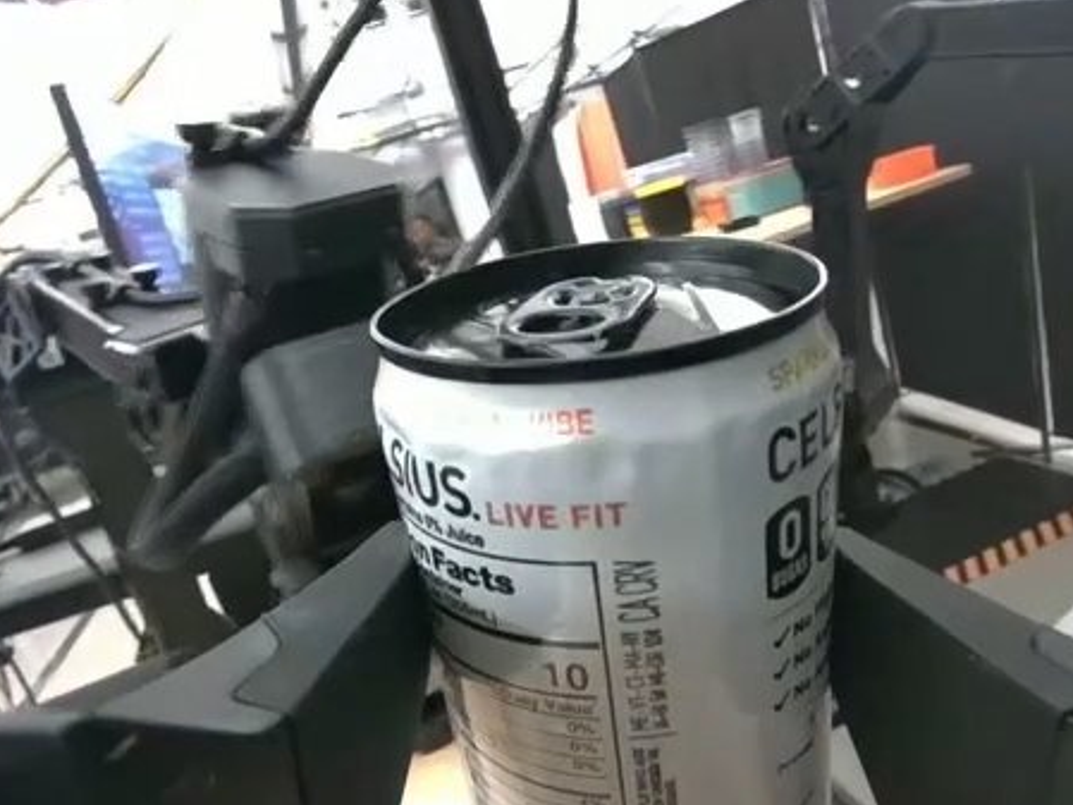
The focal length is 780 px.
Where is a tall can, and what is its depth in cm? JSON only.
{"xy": [608, 400], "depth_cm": 7.4}
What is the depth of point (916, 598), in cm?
8.1
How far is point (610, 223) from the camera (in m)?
2.93
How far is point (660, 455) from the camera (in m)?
0.07
